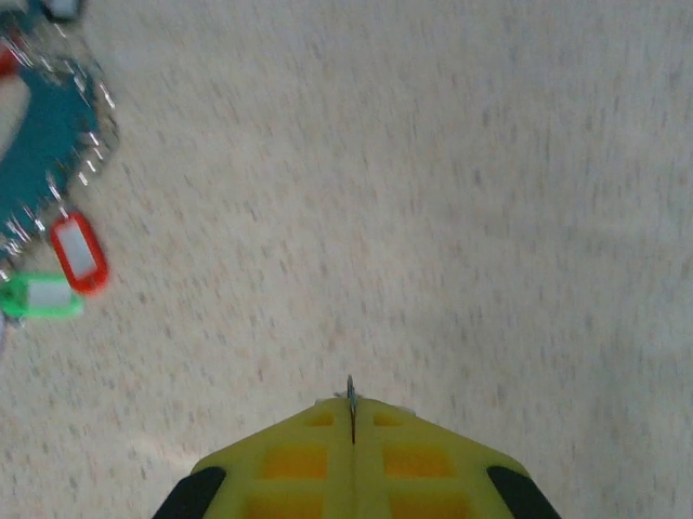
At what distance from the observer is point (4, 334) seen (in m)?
0.230

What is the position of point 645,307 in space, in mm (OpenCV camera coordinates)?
(132, 19, 185)

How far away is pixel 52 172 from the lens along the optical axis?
23.9 cm

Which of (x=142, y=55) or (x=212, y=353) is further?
(x=142, y=55)

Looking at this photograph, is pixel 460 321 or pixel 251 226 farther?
pixel 251 226

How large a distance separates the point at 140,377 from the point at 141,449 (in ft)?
0.114

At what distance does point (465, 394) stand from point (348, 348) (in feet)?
0.187

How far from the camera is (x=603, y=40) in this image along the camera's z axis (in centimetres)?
20.7

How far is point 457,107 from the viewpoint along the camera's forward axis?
213 mm

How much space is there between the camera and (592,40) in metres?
0.208

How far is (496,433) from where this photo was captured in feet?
0.611

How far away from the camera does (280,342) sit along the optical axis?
207 mm

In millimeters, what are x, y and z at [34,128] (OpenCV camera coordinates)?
(-186, -80, 248)

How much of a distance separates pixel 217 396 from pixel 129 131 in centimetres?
15.6

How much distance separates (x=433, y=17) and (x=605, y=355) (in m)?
0.188

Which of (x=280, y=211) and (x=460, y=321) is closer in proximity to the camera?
(x=460, y=321)

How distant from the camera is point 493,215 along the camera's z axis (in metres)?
0.202

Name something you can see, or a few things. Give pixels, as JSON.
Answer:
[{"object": "keyring", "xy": [43, 125]}]
